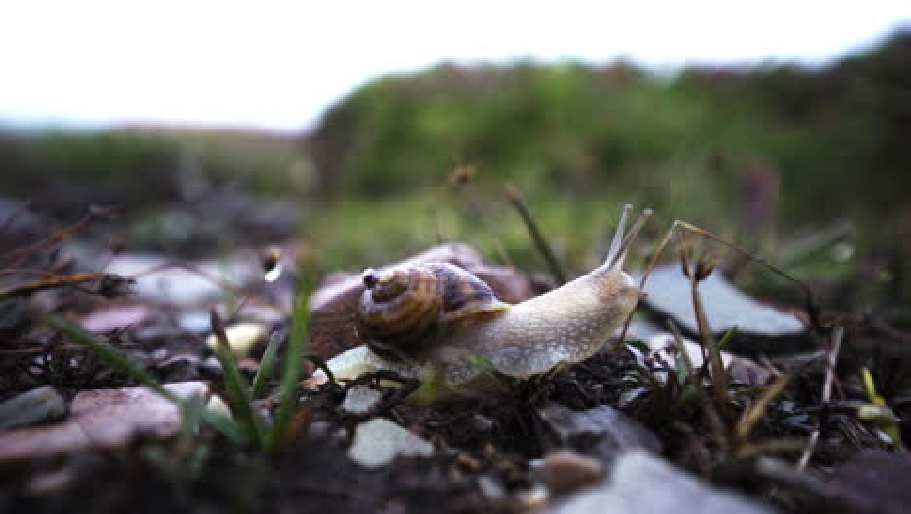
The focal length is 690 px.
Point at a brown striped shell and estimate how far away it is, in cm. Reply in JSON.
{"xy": [417, 306], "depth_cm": 14.6}
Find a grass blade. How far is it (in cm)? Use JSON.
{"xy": [139, 374], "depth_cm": 11.6}
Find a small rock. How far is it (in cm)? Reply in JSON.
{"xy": [717, 306], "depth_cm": 20.0}
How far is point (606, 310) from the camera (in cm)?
15.3
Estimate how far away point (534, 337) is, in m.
0.15
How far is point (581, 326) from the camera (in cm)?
15.0
